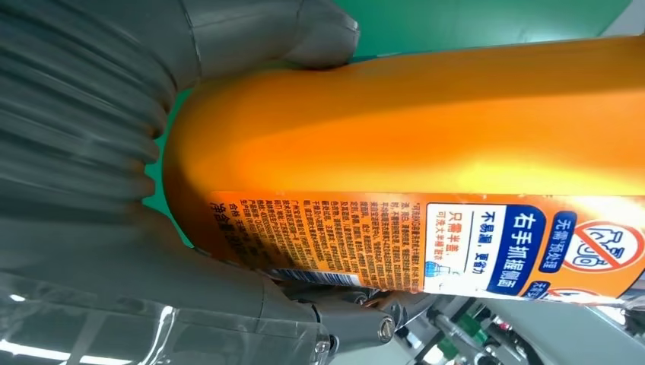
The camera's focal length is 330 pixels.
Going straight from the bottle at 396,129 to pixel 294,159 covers 2.8 centimetres.
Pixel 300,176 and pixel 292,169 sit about 0.3 centimetres from each other.
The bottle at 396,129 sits 8.3 centimetres from the camera.
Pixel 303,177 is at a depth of 8.8 centimetres.
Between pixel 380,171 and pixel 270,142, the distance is 3.1 centimetres.
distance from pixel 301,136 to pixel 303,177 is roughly 1.1 centimetres
